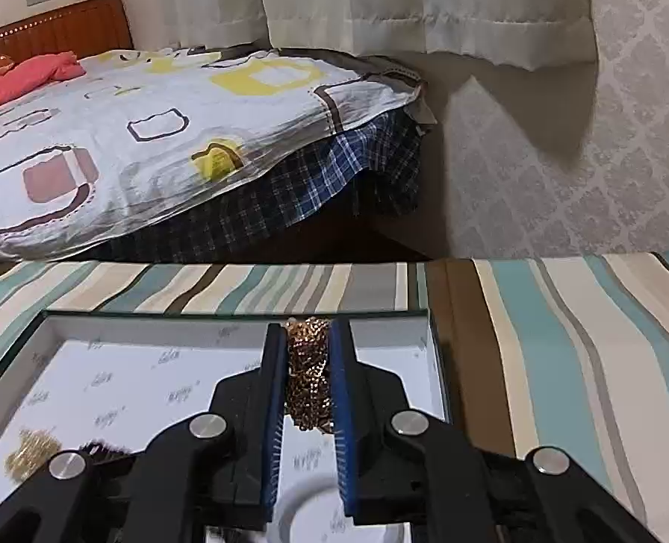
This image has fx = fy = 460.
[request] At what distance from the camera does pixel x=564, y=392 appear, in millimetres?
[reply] About 274 mm
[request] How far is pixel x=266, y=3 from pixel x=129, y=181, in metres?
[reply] About 0.723 m
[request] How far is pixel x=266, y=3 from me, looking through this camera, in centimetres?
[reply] About 107.2 cm
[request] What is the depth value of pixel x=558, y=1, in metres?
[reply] About 0.538 m
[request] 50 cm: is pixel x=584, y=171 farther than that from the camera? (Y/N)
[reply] Y
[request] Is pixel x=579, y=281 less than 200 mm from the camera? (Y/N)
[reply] N
